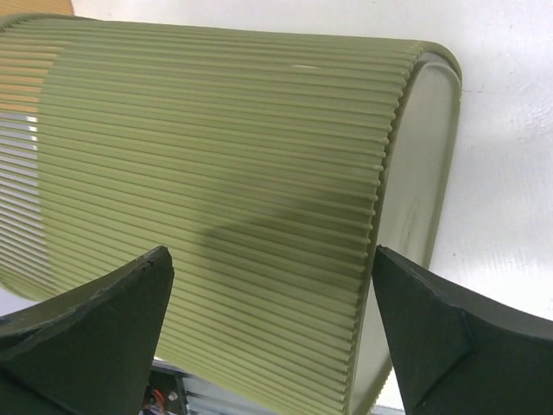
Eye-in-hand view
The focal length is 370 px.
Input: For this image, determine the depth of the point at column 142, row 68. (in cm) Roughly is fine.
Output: Maybe 18 centimeters.
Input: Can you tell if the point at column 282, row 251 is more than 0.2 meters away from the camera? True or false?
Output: False.
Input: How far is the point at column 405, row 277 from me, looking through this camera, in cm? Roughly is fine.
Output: Roughly 11 centimeters.
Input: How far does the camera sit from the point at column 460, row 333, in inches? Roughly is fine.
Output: The camera is 3 inches from the point at column 460, row 333.
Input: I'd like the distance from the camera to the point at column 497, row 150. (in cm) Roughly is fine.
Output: About 28 centimeters.
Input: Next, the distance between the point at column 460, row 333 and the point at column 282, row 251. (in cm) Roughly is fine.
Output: Just about 8 centimeters.
